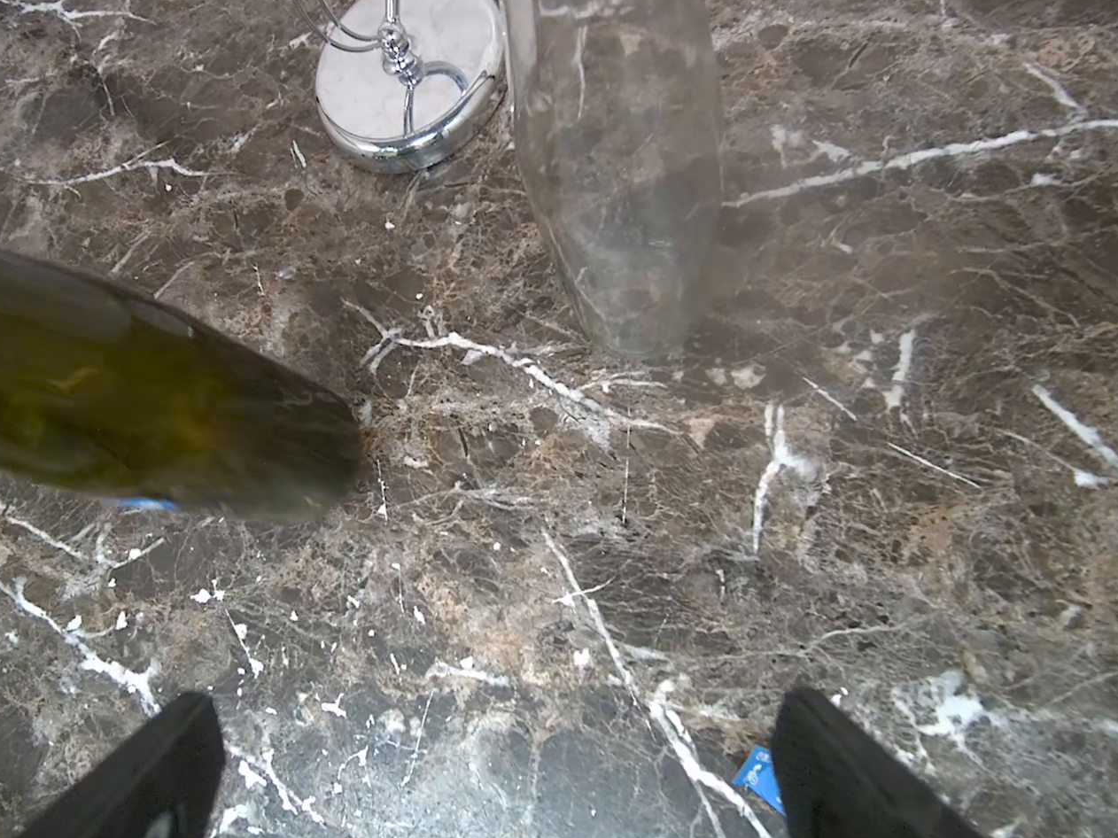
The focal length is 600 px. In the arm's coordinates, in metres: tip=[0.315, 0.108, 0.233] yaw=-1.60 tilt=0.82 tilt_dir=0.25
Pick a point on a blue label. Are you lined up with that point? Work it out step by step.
Blue label: at (756, 782)
Where the gripper would land if lowered vertically: (627, 632)
Error right in the image ≈ 0.054 m
Error up in the image ≈ -0.057 m
Image right, in the arm's axes = (cos(yaw), sin(yaw)) = (cos(-1.60), sin(-1.60)) = (-0.029, -1.000)
Image up, in the arm's axes = (-sin(yaw), cos(yaw)) = (1.000, -0.029)
Move = error right × image right + error up × image up = 0.054 × (-0.029, -1.000) + (-0.057) × (1.000, -0.029) = (-0.059, -0.052) m
Target = tip + move = (0.315, 0.108) + (-0.059, -0.052) = (0.256, 0.056) m
Distance to move = √((-0.059)² + (-0.052)²) = 0.079 m
Lined up (within 0.02 m)? 0.079 ≥ 0.02, so no
